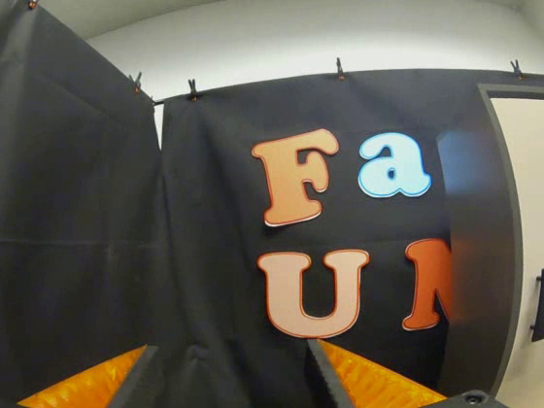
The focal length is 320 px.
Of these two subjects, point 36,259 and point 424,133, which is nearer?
point 36,259

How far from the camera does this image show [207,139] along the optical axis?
1088 millimetres

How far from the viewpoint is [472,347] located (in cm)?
51.6

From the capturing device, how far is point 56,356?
39.8 centimetres

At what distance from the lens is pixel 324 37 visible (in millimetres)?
1320

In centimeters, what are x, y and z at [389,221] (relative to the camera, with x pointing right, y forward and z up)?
(36.5, 91.7, -6.2)

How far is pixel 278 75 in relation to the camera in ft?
3.634

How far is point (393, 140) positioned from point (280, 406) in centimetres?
111.7

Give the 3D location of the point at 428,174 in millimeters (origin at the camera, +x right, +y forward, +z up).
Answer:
(515, 920, 108)

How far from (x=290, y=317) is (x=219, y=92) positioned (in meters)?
0.961

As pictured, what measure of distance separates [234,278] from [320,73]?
90.6 centimetres

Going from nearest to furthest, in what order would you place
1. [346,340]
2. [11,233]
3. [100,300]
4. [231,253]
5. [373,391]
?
[373,391] → [11,233] → [100,300] → [346,340] → [231,253]

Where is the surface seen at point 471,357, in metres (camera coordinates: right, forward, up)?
(0.460, 0.504, -0.379)

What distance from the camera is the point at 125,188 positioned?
2.558 ft

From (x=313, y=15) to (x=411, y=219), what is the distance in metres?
1.282

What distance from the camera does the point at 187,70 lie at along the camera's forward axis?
1.458 meters

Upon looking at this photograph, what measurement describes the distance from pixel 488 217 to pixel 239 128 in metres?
0.852

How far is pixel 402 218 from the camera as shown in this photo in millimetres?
909

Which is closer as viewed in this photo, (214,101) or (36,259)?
(36,259)

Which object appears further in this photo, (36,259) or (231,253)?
(231,253)

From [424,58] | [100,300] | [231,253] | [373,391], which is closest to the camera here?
[373,391]

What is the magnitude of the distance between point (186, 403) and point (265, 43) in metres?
1.759

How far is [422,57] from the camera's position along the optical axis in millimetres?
1207
